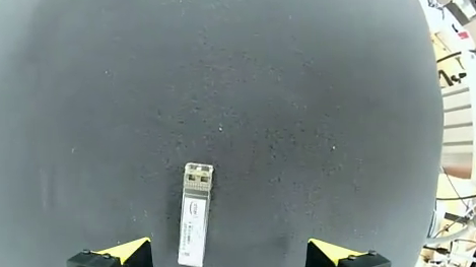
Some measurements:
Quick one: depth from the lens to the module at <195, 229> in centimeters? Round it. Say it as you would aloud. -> Eleven centimetres
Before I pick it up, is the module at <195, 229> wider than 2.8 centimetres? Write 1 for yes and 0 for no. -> 0
